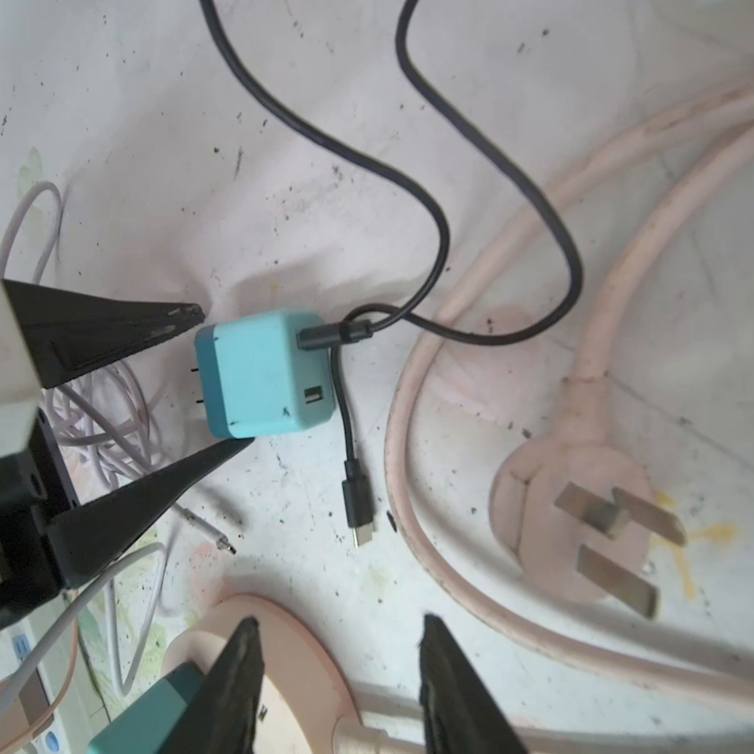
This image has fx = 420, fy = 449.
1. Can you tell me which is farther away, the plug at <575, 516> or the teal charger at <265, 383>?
The teal charger.
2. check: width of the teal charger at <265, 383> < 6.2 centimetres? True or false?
True.
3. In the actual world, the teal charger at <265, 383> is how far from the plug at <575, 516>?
9.8 centimetres.
